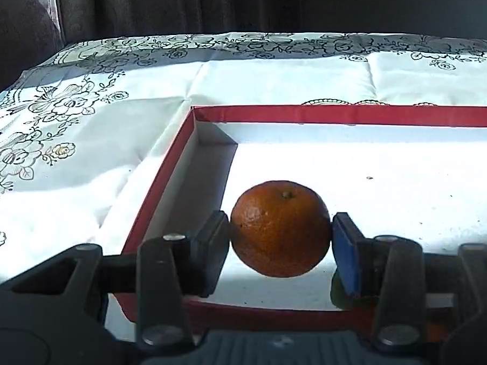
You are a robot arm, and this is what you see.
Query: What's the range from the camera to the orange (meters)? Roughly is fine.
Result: 0.13 m.
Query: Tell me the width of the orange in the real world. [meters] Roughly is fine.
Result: 0.03 m.
